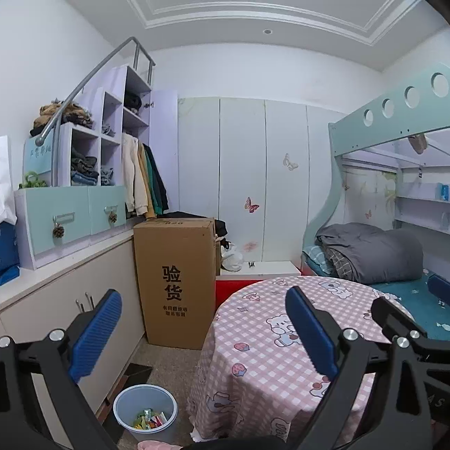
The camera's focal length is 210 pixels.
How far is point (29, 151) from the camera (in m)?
0.776
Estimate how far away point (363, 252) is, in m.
1.123
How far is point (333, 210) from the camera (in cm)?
167.3
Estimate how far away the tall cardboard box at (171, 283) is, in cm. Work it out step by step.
Actual size ≈ 45.9 cm
Edge pixels: (138, 284), (215, 283)
Size in the image = sqrt((215 - 138)^2 + (284 - 283)^2) = 77 px
Distance from the camera = focal length * actual size / size in the image = 210 * 45.9 / 77 = 125.2 cm
